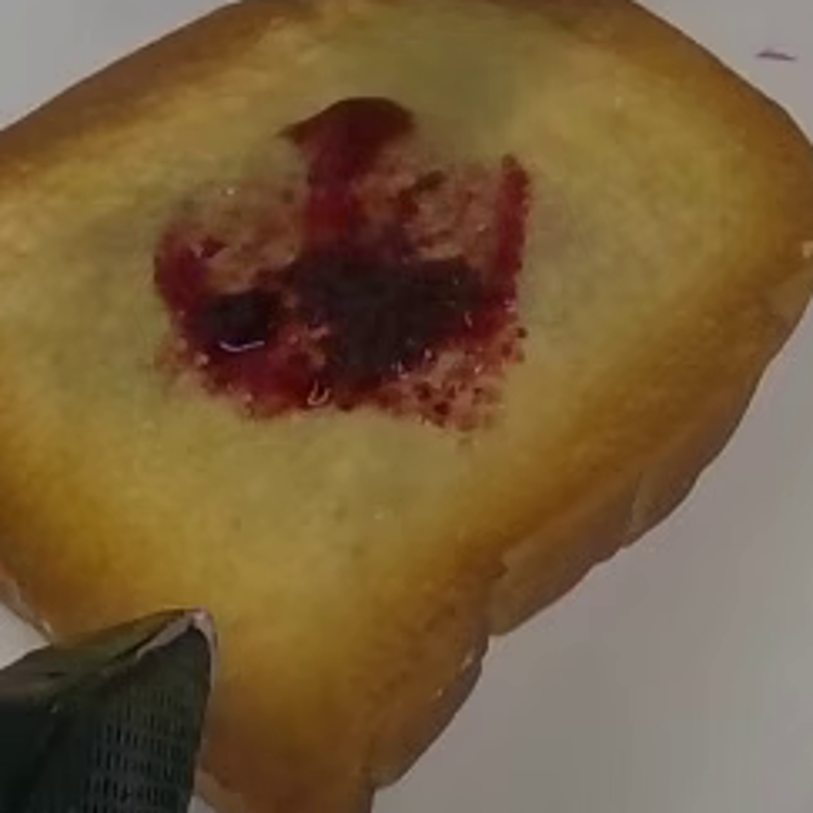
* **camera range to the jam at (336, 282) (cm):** 18.2
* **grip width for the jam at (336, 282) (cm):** 5.0
